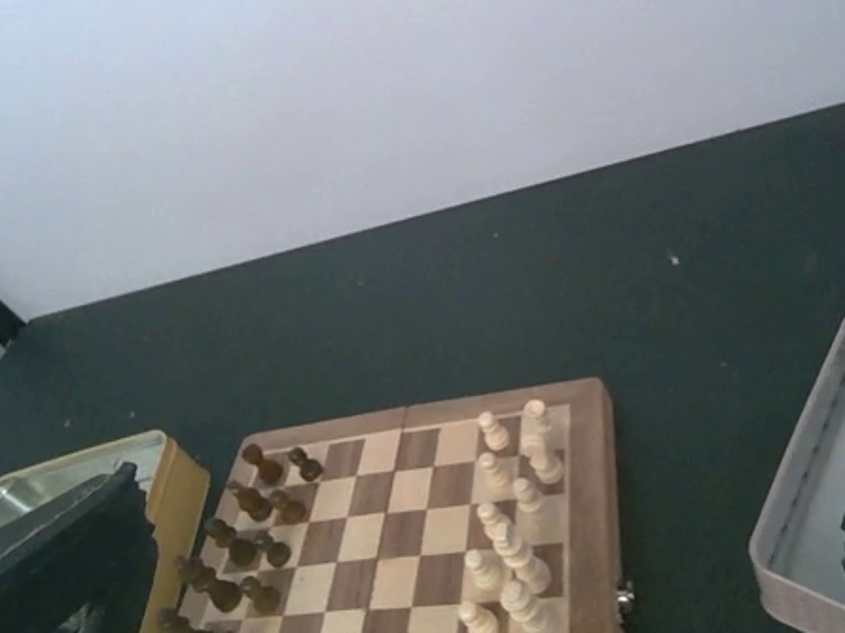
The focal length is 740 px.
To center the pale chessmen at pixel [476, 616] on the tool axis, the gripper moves 0.006 m left and 0.270 m down.
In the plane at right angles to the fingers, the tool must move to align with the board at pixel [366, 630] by 0.069 m left and 0.304 m down.
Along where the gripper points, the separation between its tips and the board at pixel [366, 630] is 0.211 m.
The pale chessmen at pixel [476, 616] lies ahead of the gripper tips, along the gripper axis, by 0.195 m.
